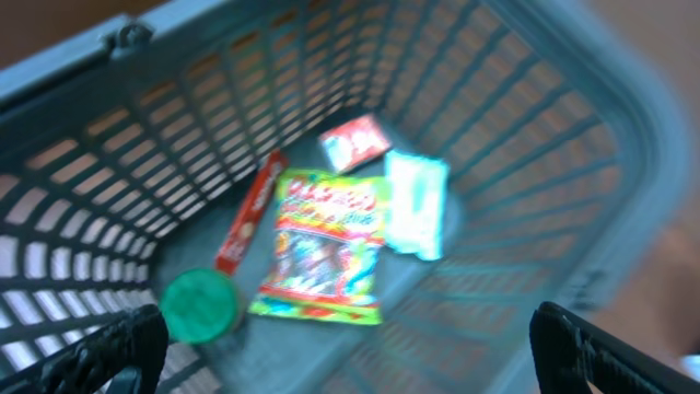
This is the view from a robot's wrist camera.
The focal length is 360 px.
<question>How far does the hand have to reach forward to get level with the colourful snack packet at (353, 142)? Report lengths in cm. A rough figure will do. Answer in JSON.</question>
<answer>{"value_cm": 35}</answer>
